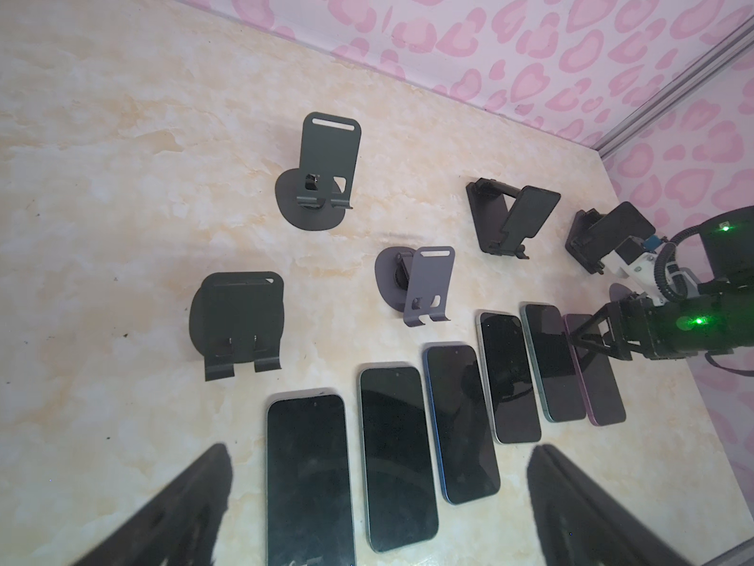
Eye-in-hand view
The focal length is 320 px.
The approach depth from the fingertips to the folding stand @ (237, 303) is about 5.9 inches.
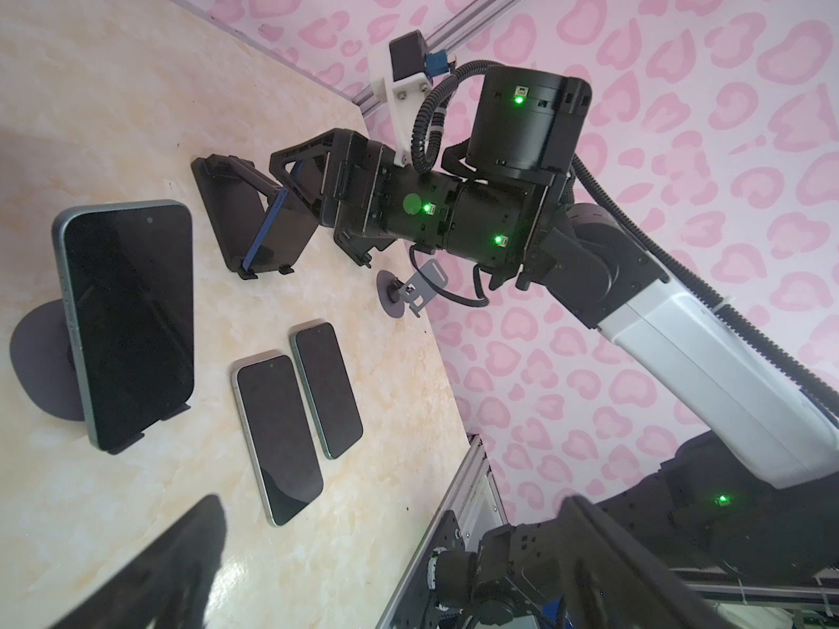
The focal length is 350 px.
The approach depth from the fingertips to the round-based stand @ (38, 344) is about 5.4 inches.
